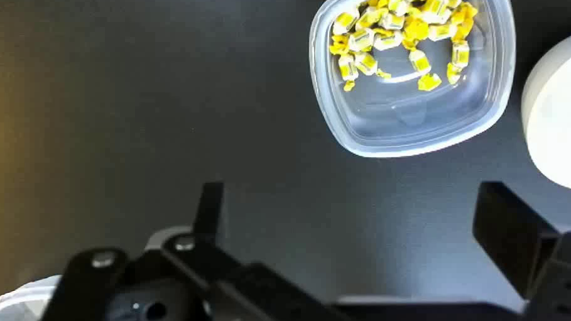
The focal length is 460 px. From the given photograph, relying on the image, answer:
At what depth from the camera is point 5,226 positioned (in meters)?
0.573

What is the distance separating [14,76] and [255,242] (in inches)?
13.09

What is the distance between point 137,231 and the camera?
0.576 metres

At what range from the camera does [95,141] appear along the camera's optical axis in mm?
510

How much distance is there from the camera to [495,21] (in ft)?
1.307

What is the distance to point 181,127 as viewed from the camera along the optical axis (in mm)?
500

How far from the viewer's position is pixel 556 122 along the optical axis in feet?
1.620

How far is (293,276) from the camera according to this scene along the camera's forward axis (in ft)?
2.021

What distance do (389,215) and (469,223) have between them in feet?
0.324

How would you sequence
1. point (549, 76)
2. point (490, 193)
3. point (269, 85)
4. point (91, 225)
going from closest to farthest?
1. point (490, 193)
2. point (549, 76)
3. point (269, 85)
4. point (91, 225)

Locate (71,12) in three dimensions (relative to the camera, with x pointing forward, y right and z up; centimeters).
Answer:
(43.8, -20.7, 14.4)

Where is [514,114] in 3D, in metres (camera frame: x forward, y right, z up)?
(0.493, 0.240, 0.048)

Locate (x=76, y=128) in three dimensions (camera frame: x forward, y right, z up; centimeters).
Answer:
(50.2, -23.1, 3.6)

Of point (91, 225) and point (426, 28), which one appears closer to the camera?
point (426, 28)

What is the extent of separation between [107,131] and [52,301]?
442mm

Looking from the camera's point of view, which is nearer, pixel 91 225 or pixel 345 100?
pixel 345 100

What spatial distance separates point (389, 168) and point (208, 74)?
0.745 ft

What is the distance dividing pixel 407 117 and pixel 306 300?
41.7 centimetres

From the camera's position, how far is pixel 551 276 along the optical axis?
96 millimetres

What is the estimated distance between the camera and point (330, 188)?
0.543 metres

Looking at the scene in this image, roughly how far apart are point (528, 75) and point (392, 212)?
8.18 inches

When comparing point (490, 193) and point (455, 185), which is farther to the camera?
point (455, 185)

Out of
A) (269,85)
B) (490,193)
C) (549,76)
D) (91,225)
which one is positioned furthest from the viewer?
(91,225)
